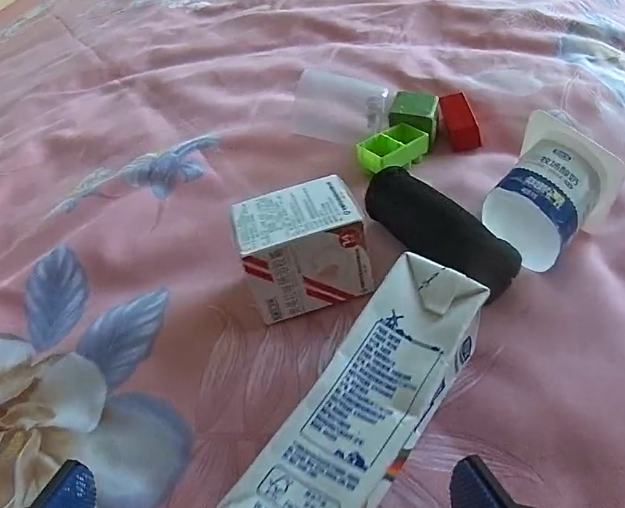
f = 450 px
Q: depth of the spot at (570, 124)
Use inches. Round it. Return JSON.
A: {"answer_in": 11}
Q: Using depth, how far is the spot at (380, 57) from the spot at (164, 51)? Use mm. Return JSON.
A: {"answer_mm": 255}
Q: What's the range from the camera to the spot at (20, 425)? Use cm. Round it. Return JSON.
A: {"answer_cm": 19}
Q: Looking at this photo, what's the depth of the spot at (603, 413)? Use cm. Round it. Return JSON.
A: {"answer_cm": 16}
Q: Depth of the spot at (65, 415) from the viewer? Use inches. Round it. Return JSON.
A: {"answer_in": 8}
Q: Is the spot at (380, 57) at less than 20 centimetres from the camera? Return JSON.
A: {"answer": false}
